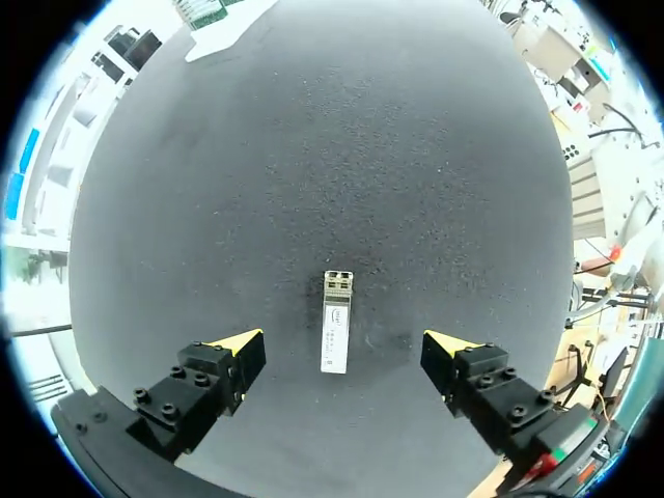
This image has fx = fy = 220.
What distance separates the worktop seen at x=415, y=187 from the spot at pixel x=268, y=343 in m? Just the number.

0.124

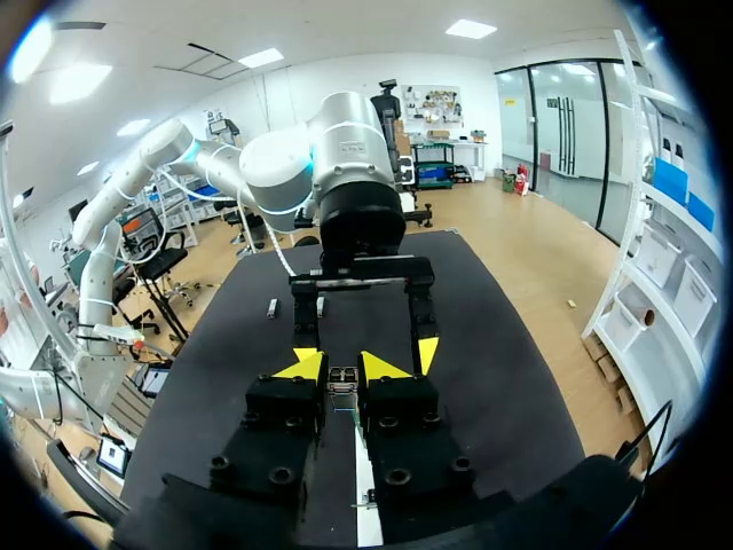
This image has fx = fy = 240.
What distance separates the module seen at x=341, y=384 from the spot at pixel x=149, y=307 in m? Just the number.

2.866

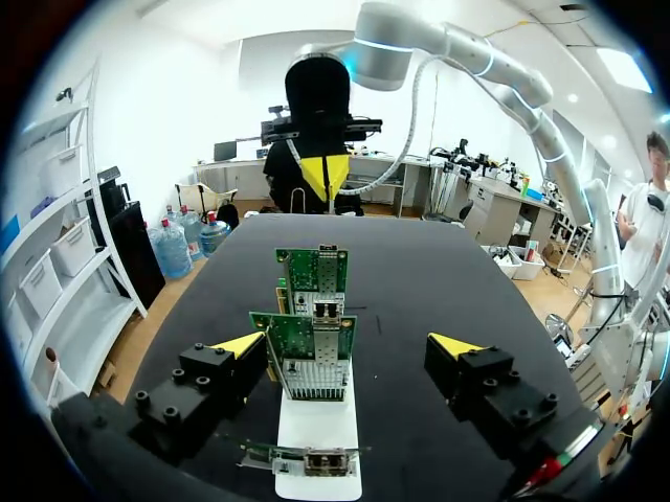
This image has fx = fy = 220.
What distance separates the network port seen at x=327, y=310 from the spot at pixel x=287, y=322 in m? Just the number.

0.028

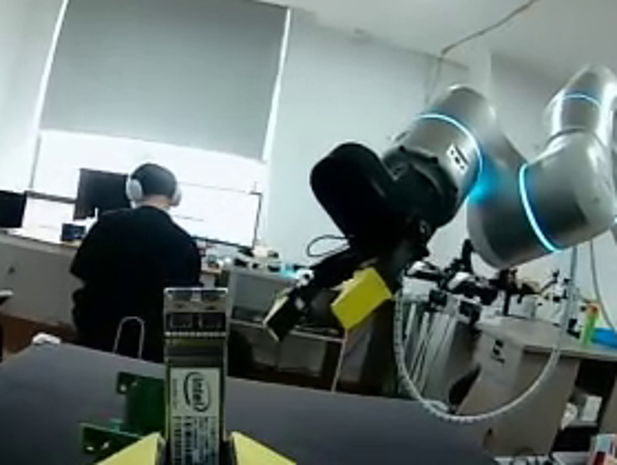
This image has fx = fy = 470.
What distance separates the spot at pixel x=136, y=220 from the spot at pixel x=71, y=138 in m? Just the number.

1.606

